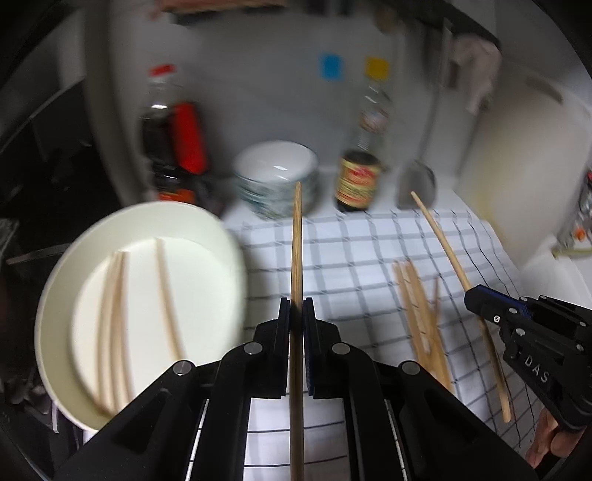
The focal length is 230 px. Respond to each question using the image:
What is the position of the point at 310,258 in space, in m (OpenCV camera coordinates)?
(0.019, 0.015, 0.308)

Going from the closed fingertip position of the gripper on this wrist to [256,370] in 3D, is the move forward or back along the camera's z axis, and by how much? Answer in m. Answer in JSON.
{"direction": "back", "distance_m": 0.058}

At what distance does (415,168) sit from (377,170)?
0.095 metres

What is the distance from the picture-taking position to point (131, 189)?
1.056 ft

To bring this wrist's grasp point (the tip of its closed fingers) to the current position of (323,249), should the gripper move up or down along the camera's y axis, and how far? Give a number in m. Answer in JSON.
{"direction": "up", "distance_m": 0.032}

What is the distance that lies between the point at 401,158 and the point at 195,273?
16.74 inches

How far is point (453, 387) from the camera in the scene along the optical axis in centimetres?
18.2

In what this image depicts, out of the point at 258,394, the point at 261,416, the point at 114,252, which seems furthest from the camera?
the point at 114,252

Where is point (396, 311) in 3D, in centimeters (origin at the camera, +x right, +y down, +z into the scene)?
(12.5, 8.1, 25.8)

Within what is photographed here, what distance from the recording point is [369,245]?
1.062 feet

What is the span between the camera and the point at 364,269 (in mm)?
302

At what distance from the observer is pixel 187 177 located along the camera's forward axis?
274 mm

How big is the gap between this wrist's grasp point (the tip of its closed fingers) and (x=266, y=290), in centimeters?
15.0

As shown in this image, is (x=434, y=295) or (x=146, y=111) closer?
(x=146, y=111)

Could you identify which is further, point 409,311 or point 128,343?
point 409,311

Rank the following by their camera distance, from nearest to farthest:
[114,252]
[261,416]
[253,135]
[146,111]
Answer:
[261,416], [146,111], [114,252], [253,135]

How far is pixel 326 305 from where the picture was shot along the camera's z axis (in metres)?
0.264

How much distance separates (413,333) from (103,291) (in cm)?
41.0

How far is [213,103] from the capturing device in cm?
29.1

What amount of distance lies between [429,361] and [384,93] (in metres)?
0.350

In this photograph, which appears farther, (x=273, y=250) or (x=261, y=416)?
(x=273, y=250)

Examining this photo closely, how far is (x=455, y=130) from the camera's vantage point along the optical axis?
36.3 centimetres

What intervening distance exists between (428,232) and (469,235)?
0.348 ft

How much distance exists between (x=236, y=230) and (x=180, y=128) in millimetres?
168

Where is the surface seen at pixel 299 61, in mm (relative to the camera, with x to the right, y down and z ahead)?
(5, -284, 262)

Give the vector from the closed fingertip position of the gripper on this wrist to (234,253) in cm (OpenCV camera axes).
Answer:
(-5.8, -2.9, 7.9)

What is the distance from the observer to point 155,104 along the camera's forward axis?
8.01 inches
